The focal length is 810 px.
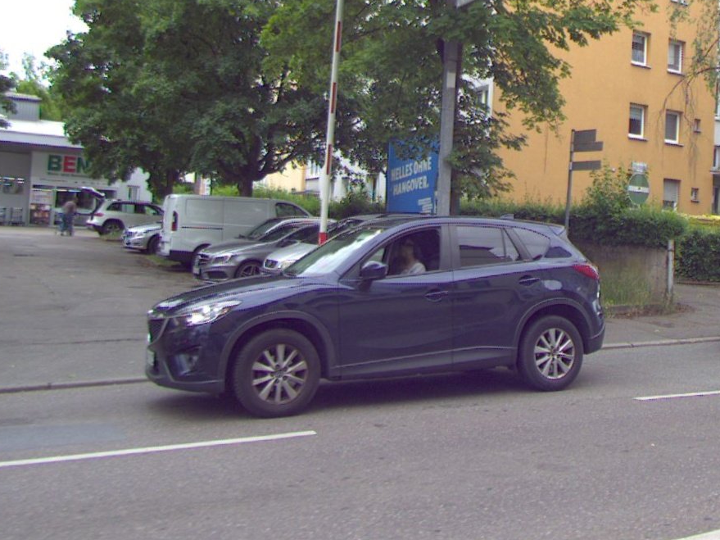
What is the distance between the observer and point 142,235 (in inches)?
1072

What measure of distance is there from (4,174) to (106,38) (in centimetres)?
3140

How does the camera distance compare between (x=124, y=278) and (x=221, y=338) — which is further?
(x=124, y=278)

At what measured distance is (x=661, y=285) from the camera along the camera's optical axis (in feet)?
45.0

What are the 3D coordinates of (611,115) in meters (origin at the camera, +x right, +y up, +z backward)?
(9.56, 5.61, -29.34)

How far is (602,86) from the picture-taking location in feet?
95.6

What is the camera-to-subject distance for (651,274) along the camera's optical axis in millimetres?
13958

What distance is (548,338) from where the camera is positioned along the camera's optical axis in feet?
25.9

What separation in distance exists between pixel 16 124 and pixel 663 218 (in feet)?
129

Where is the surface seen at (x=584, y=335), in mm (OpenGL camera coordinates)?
(2269, -636, -7972)

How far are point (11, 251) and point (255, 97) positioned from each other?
25.2ft

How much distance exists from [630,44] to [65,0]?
19900mm

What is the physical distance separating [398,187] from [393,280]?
12.4 metres

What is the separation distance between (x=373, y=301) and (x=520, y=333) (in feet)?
5.03

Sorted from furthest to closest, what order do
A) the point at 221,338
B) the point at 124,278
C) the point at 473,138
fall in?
the point at 124,278 > the point at 473,138 > the point at 221,338

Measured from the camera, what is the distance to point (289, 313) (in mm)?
6866

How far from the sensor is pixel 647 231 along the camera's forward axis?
1401cm

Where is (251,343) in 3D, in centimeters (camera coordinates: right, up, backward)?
(-87, -58, -694)

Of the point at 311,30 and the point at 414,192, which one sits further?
the point at 414,192

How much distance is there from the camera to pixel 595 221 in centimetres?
1510

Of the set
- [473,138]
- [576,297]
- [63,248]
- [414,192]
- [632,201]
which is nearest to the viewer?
[576,297]

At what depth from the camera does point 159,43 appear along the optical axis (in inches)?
914

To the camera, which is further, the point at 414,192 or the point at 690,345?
the point at 414,192
